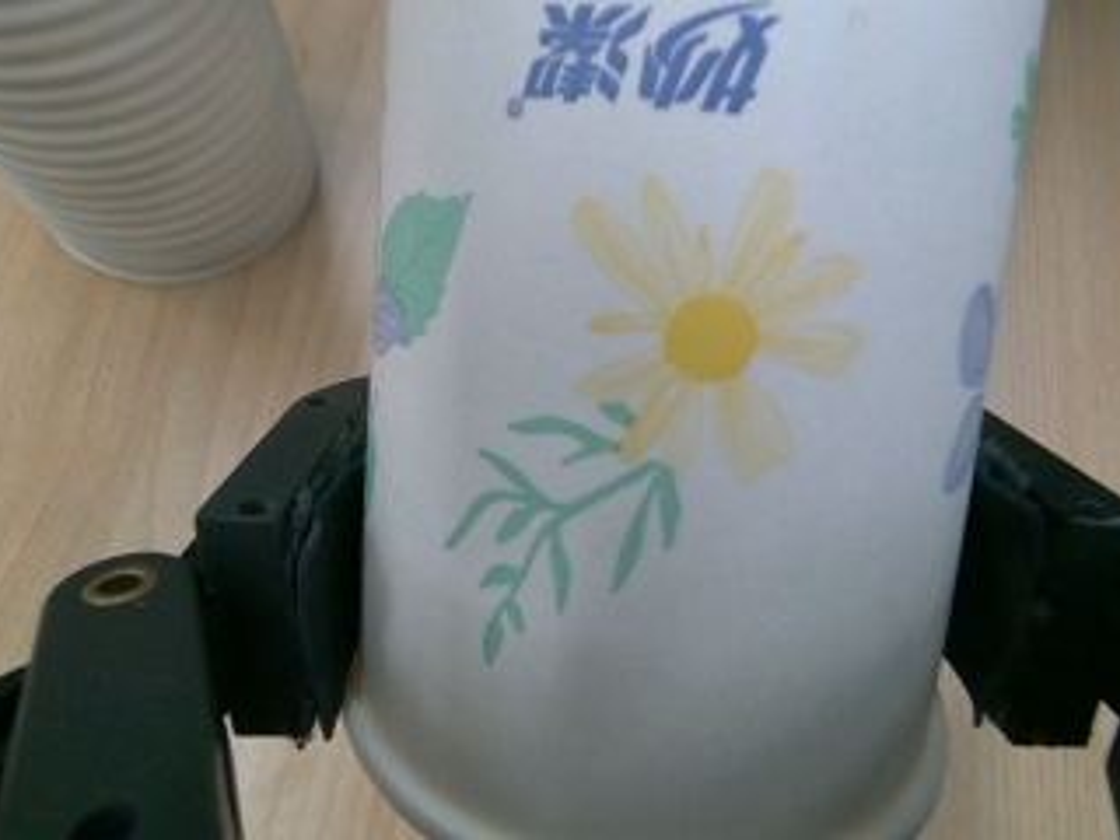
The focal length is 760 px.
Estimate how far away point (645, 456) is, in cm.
6.1
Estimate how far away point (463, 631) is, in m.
0.069
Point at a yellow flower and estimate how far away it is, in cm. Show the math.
Pixel: (726, 302)
Edge pixels: (591, 329), (836, 323)
Size in pixels = sqrt((836 - 591)**2 + (329 - 323)**2) = 245 px
Actual size ~ 1.9 cm
Distance from the camera = focal length * actual size / size in pixels = 760 * 1.9 / 245 = 5.9 cm
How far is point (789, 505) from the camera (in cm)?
6.2
